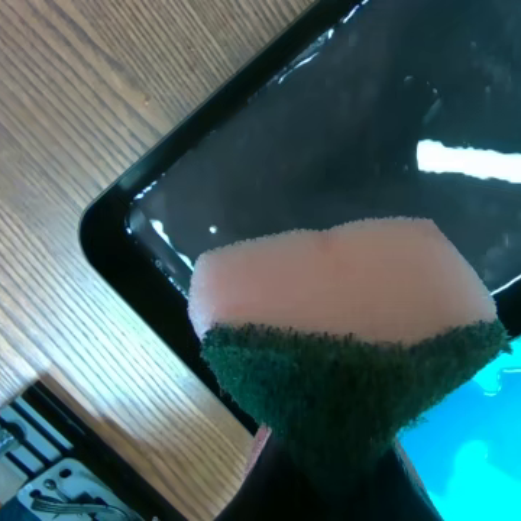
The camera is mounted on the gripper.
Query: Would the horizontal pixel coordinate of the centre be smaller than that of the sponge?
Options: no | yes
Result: yes
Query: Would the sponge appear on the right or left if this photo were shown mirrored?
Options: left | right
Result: left
